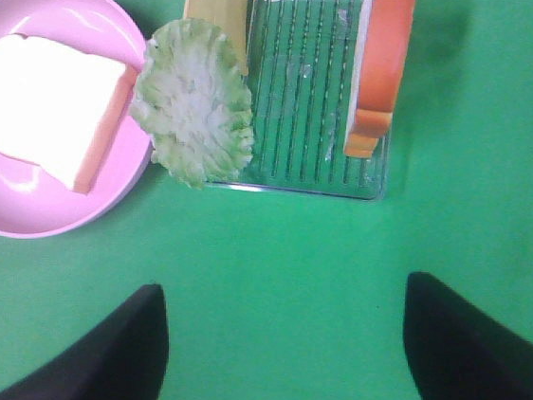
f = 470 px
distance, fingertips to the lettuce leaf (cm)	20.9
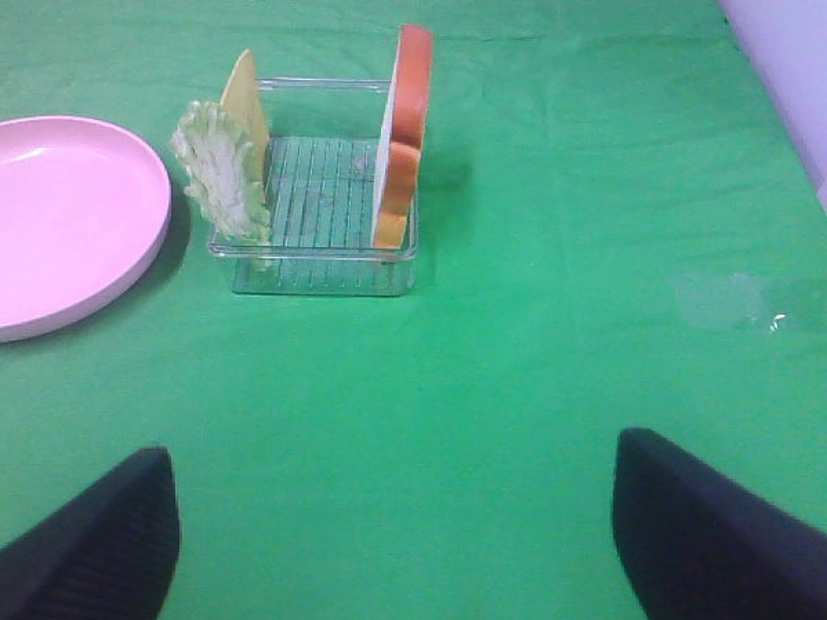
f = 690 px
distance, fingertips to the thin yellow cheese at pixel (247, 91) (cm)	44.9
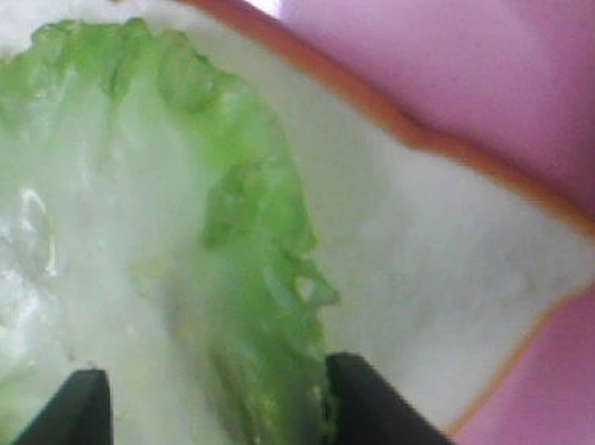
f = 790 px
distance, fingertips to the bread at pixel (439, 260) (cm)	5.9
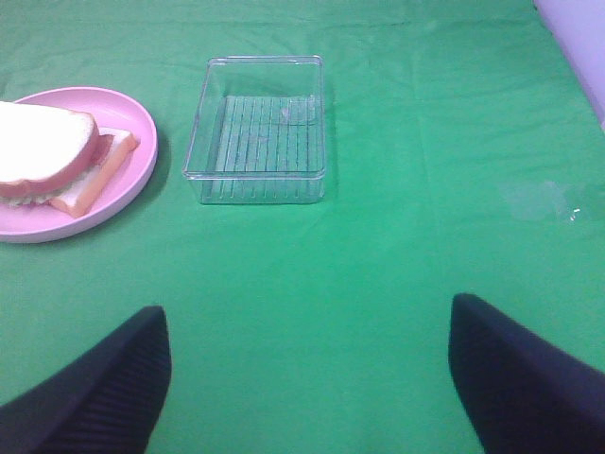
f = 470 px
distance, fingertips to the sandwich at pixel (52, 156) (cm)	41.1
